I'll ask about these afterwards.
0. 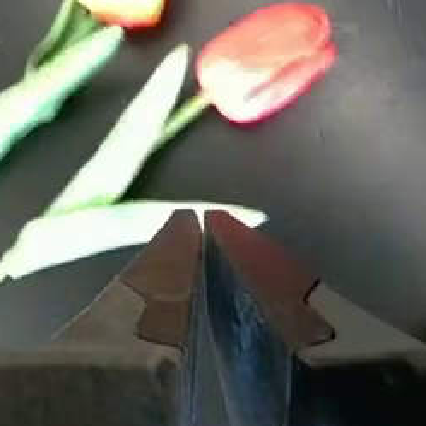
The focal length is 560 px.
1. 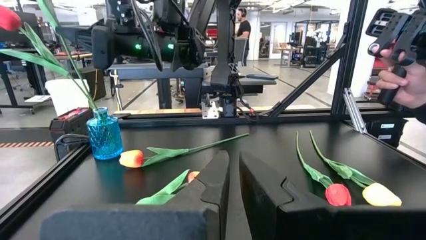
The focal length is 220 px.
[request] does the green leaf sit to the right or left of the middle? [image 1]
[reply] Right
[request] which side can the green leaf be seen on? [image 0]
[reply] Left
